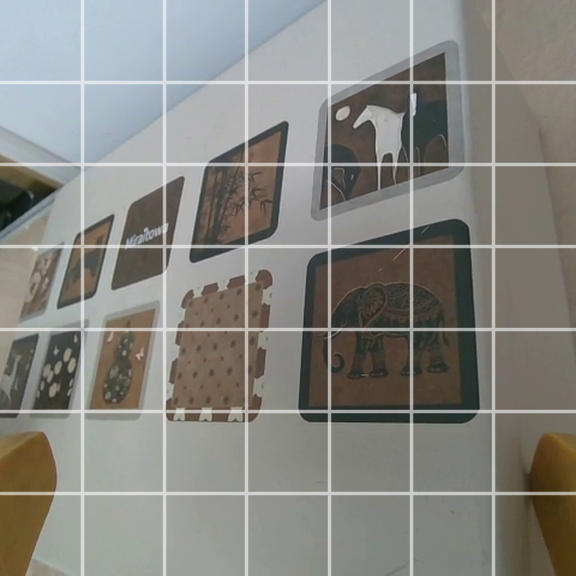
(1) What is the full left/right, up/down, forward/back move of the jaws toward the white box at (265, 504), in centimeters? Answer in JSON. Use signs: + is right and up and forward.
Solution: {"right_cm": -0.5, "up_cm": -1.9, "forward_cm": 0.4}
